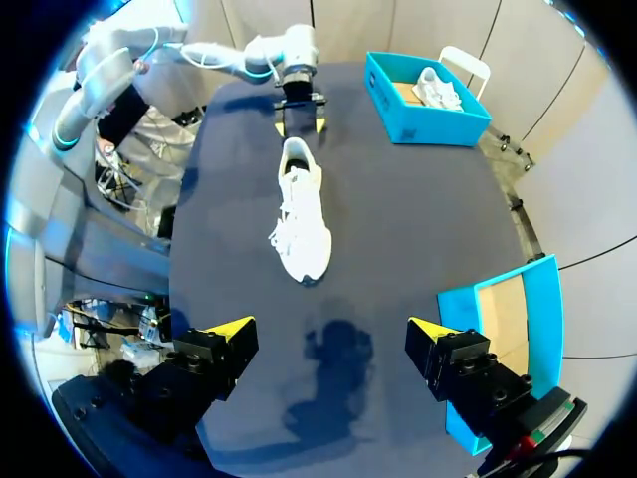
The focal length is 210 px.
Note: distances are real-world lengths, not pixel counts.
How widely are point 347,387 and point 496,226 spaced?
0.55 meters

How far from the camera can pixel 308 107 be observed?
57.6 centimetres

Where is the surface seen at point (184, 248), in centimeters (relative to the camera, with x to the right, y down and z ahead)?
(-38.6, 0.9, 44.8)

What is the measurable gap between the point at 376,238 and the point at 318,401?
1.231 ft

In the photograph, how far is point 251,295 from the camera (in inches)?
16.32

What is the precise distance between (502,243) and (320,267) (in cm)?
48.5

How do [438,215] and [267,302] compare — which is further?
[438,215]

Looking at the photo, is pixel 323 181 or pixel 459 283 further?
pixel 323 181

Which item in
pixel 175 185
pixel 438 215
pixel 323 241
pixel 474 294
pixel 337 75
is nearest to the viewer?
pixel 474 294

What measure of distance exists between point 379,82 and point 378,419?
87.6cm

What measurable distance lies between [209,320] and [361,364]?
13.70 inches

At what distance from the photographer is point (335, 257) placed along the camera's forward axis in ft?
1.43

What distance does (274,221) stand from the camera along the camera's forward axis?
0.46 meters

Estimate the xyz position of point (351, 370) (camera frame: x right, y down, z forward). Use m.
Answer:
(0.038, 0.253, 0.367)

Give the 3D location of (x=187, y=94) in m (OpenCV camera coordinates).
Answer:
(-1.536, -1.598, 1.371)

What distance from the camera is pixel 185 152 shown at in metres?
1.22

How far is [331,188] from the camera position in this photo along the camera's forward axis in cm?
48.1

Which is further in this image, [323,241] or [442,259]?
[442,259]

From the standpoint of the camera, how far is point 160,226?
912mm

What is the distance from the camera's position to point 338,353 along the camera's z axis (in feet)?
1.24

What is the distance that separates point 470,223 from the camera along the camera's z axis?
17.70 inches

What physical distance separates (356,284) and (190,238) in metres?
0.43

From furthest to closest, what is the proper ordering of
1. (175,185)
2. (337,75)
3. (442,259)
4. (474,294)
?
(175,185), (337,75), (442,259), (474,294)
